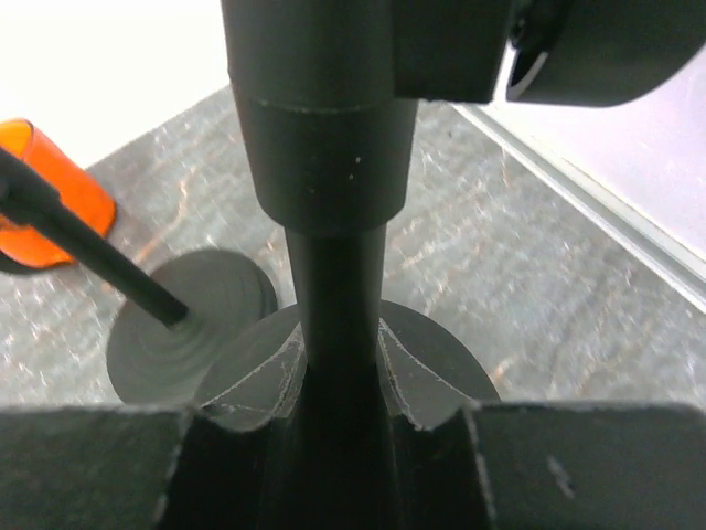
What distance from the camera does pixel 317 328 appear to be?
0.283ft

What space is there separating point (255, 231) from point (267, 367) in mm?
219

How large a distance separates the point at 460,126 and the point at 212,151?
0.686 ft

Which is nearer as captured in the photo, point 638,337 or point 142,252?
point 638,337

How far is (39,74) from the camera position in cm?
38.2

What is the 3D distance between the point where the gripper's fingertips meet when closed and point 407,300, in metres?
0.101

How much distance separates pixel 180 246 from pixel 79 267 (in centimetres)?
9.2

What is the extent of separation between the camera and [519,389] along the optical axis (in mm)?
203

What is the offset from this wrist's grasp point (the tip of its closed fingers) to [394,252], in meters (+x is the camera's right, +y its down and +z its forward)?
(0.028, -0.029, 0.115)

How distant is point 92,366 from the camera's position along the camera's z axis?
0.932 ft

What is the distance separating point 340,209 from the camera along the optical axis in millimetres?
61

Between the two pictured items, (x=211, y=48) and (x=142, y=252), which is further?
(x=211, y=48)

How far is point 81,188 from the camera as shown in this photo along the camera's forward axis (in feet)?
1.074

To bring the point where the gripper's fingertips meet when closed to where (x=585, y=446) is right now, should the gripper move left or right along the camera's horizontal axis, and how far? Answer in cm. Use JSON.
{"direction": "right", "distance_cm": 2.0}

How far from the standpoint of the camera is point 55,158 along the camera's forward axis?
0.309 m

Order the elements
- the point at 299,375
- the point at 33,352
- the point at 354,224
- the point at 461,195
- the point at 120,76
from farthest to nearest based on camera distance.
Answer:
the point at 120,76 > the point at 33,352 > the point at 461,195 > the point at 299,375 > the point at 354,224

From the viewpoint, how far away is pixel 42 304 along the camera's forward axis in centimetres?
33.0

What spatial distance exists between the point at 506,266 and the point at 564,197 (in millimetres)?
58

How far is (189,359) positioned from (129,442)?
228 millimetres

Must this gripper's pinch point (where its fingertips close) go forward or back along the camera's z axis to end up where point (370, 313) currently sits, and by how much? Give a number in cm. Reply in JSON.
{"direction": "back", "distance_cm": 6.4}

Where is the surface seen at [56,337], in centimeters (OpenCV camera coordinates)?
(-21.2, 5.1, 30.7)

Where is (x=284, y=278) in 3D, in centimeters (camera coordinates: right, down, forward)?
(-4.3, 0.8, 27.7)

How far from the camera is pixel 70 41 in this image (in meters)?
0.377

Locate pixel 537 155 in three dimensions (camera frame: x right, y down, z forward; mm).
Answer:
(119, -71, 274)

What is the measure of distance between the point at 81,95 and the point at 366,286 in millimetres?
452

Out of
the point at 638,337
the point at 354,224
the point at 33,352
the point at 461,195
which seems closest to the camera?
the point at 354,224

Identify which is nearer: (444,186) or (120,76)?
(444,186)
